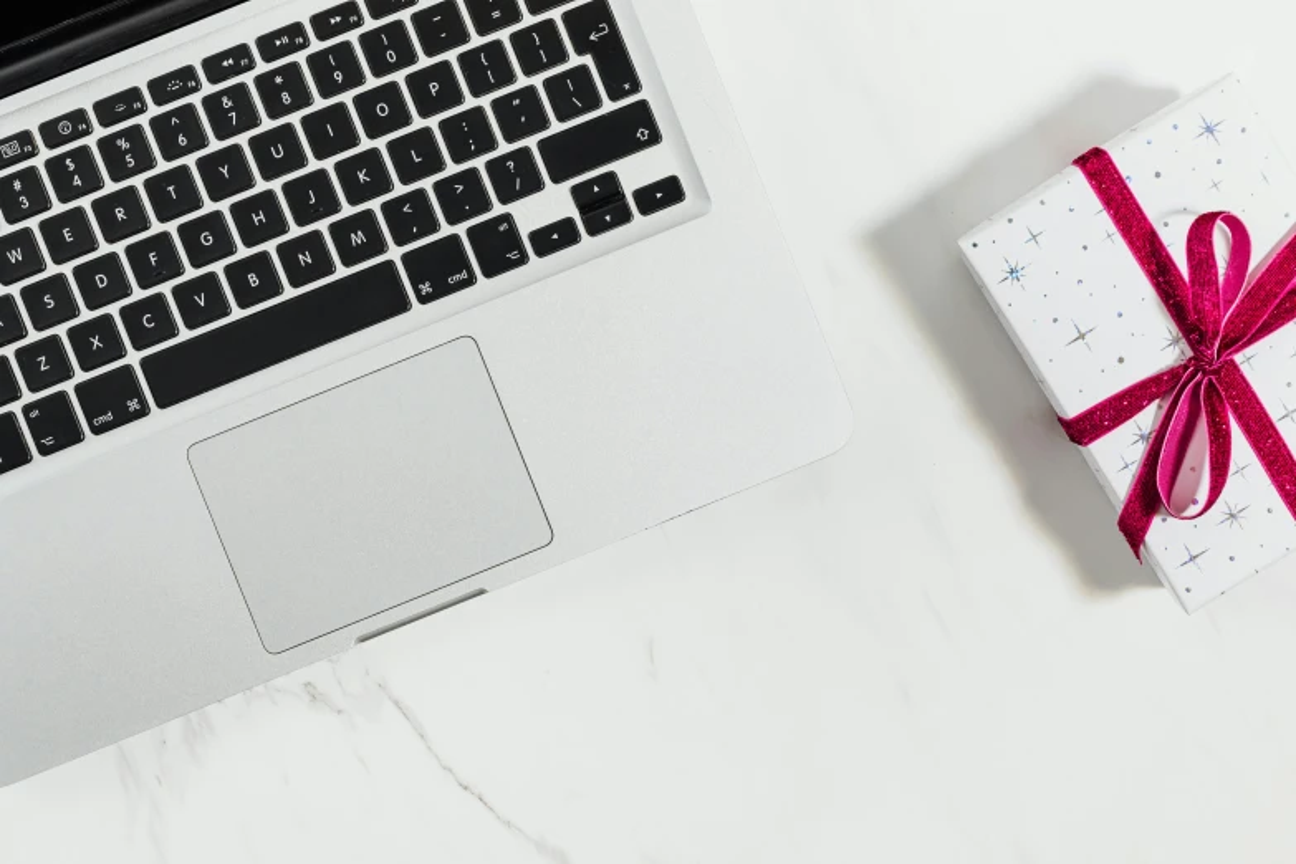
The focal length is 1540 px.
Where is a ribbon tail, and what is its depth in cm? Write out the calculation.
Position in the image: (1146, 487)
Opposite edges: (1134, 556), (1180, 383)
Size in the image = sqrt((1180 - 1134)^2 + (556 - 383)^2) = 179 px
True size: about 6.6 cm
Distance = focal length * true size / size in the image = 1540 * 6.6 / 179 = 56.8 cm
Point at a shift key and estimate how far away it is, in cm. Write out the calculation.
Position in the image: (600, 141)
Opposite edges: (545, 164), (656, 120)
Size in the image = sqrt((656 - 545)^2 + (164 - 120)^2) = 119 px
True size: about 4.0 cm
Distance = focal length * true size / size in the image = 1540 * 4.0 / 119 = 51.8 cm
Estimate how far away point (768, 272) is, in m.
0.516
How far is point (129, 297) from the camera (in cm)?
52.0
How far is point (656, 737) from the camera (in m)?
0.610
